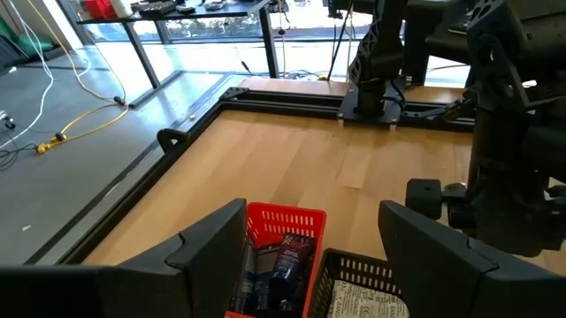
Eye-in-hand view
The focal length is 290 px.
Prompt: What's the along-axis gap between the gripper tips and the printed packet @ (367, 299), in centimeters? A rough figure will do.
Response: 17 cm along the approach axis.

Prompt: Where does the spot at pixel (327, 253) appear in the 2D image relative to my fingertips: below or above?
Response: The spot at pixel (327, 253) appears below the fingertips in the 2D image.

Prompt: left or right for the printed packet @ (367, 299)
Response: The answer is right.

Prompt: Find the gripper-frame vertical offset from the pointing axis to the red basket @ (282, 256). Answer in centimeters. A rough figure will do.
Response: In the gripper frame, the vertical correction needed to align with the red basket @ (282, 256) is 18 cm down.

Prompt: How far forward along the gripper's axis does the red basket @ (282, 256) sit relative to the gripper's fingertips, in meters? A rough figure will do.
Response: 0.20 m or so.

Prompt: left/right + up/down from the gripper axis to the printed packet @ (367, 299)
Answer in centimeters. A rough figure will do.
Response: It's 9 cm to the right and 21 cm down in the gripper's frame.

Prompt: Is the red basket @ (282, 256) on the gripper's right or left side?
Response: Easy: left.

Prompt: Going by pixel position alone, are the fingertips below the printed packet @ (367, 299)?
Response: No.

